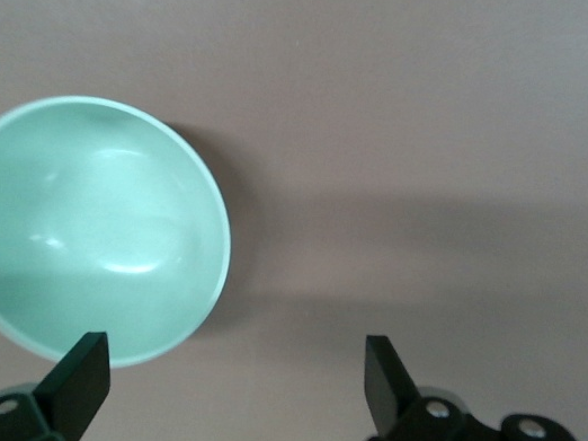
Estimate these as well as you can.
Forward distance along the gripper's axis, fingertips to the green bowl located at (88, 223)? The green bowl located at (88, 223): 98 millimeters.
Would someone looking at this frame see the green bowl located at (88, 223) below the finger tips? No.
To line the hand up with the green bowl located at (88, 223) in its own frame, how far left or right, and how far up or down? The gripper should go 96 millimeters left and 26 millimeters up.
